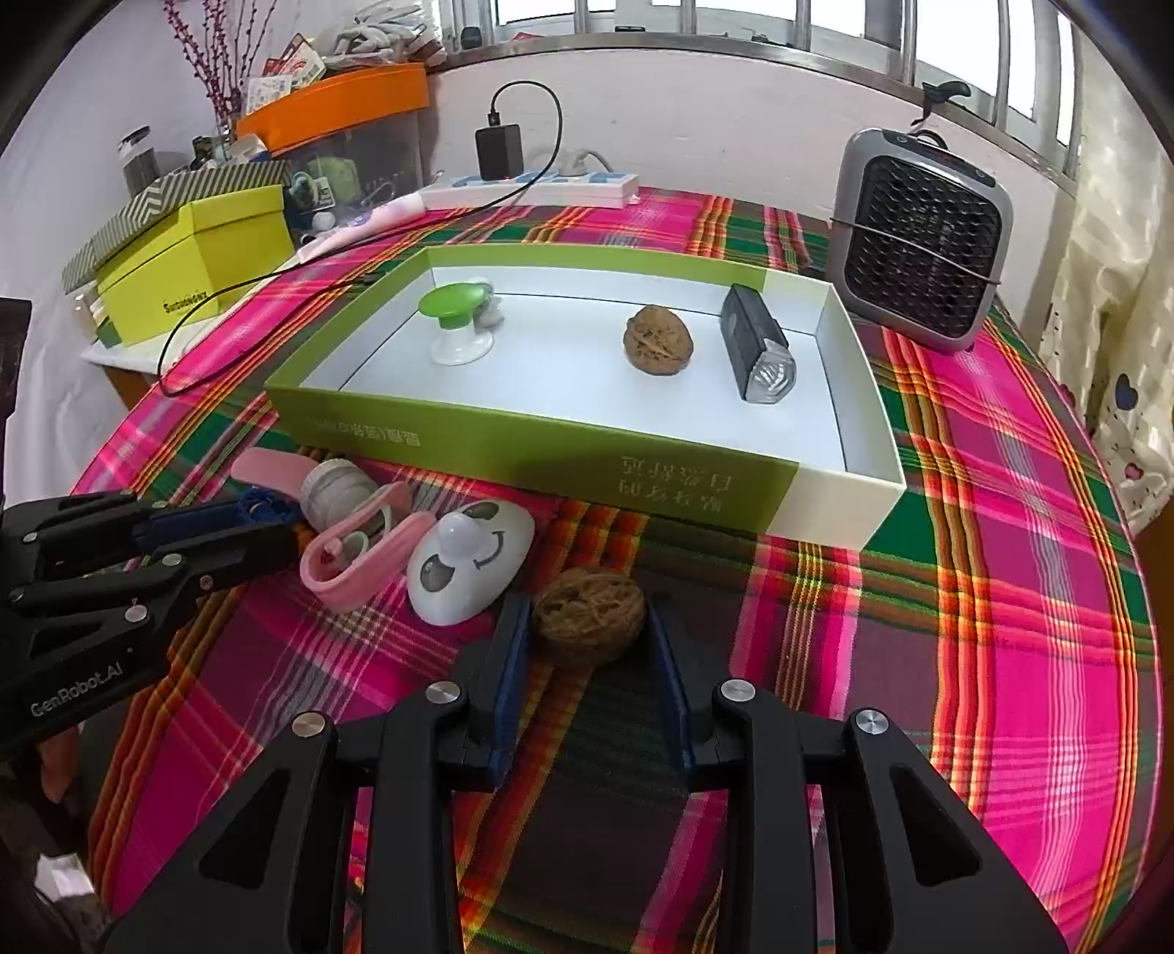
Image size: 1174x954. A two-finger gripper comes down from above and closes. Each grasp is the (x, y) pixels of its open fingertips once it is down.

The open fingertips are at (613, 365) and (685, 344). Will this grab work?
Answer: Yes

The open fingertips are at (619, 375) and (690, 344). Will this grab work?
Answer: Yes

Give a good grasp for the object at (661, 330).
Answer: [[607, 380], [702, 343]]

